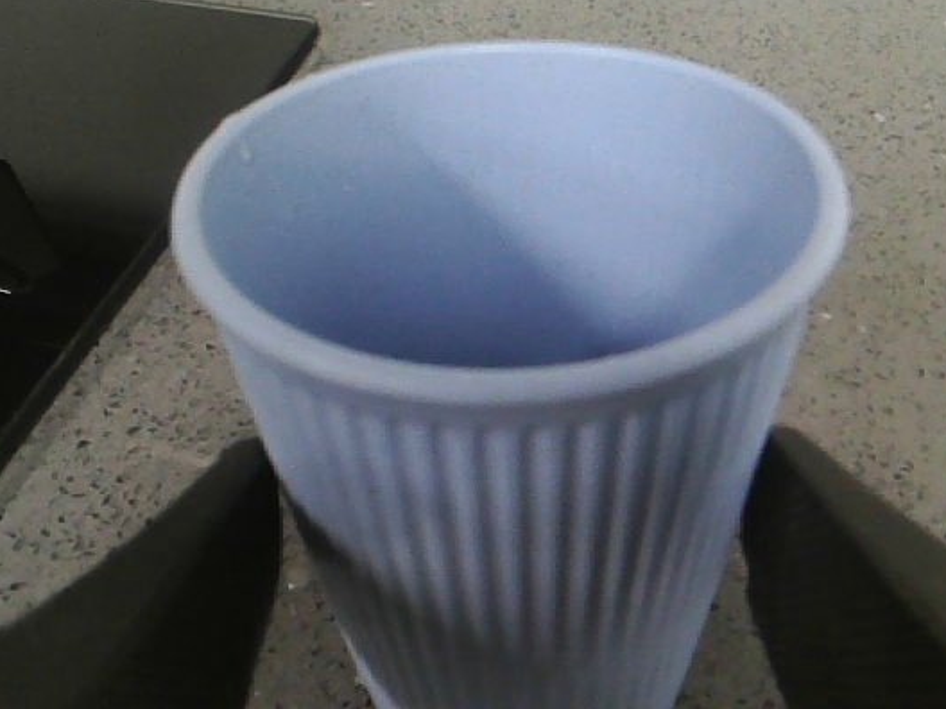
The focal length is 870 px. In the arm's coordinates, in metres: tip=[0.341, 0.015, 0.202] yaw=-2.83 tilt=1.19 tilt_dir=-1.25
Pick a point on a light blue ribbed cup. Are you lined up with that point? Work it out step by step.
Light blue ribbed cup: pixel (513, 335)
Spot straight below the gripper: (524, 498)
Gap right in the picture ≈ -0.002 m
Gap up in the picture ≈ 0.056 m
Picture right, in the arm's axes = (cos(yaw), sin(yaw)) = (cos(-2.83), sin(-2.83)) = (-0.952, -0.307)
Picture up, in the arm's axes = (-sin(yaw), cos(yaw)) = (0.307, -0.952)
Move = gap right × picture right + gap up × picture up = -0.002 × (-0.952, -0.307) + 0.056 × (0.307, -0.952) = (0.019, -0.053) m
New position = tip + move = (0.341, 0.015) + (0.019, -0.053) = (0.360, -0.038) m
Length of the move = √(0.019² + (-0.053)²) = 0.056 m
Lined up (within 0.02 m)? 0.056 ≥ 0.02, so no
